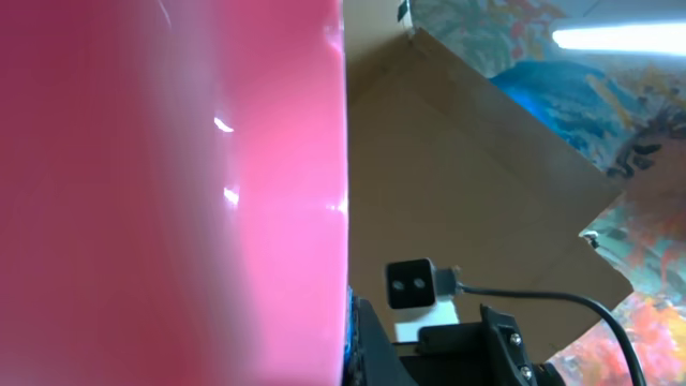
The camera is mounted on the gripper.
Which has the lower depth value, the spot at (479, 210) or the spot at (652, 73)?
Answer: spot at (479, 210)
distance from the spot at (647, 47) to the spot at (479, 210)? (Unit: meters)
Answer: 1.99
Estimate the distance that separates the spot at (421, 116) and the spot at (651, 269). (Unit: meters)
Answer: 1.92
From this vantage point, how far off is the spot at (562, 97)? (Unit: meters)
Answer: 2.09
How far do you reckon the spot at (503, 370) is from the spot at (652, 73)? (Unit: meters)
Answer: 2.55
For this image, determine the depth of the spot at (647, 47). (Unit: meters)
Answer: 1.95
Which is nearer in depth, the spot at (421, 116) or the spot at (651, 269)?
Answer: spot at (421, 116)
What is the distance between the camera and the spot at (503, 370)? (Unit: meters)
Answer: 0.20
